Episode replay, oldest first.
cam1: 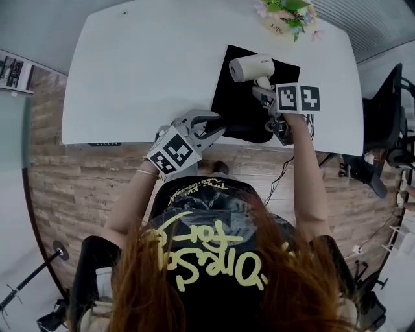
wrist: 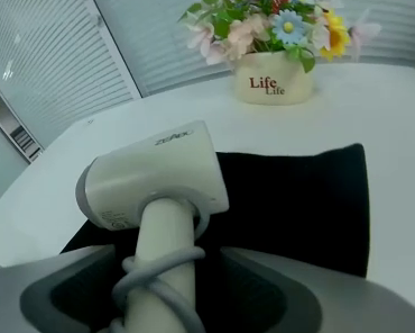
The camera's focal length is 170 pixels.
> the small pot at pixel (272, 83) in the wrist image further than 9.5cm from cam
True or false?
True
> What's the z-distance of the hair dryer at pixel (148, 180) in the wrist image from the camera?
9.3cm
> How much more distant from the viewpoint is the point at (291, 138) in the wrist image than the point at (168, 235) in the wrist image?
10.9cm
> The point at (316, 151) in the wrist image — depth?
17.0cm
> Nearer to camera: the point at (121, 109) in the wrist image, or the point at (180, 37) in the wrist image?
The point at (180, 37) in the wrist image
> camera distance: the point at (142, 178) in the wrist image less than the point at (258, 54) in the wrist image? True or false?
True
